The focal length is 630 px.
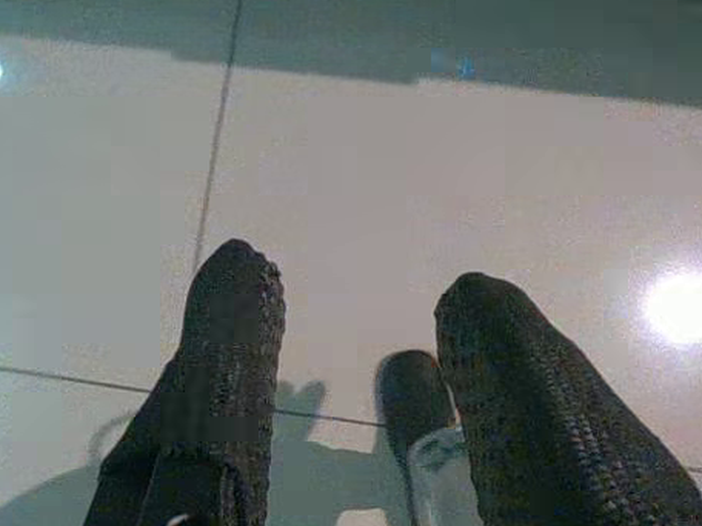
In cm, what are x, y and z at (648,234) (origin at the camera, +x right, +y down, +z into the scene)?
(30.4, -2.9, 65.9)

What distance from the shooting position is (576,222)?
65.9 cm

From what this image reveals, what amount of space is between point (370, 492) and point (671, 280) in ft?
1.22

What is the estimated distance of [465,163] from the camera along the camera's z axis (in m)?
0.67

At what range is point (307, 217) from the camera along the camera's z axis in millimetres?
656

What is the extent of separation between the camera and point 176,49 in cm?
67.7

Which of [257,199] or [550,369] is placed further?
[257,199]

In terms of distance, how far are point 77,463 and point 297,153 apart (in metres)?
0.39

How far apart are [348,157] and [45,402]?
0.41m

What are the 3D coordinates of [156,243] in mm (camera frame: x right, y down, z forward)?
(-205, -20, 651)

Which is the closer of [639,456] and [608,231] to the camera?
[639,456]

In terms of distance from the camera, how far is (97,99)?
67.2 cm

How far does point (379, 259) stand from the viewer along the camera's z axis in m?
0.65

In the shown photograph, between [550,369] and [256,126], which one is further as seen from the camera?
[256,126]

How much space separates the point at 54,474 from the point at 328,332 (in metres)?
0.31

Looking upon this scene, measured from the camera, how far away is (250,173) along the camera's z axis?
2.173ft

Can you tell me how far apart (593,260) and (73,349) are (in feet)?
1.78

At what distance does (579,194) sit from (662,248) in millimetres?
99

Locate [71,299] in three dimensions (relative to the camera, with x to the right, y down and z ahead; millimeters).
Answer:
(-294, 38, 642)

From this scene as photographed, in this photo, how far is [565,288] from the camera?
0.65 meters

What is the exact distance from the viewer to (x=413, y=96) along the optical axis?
0.67 metres
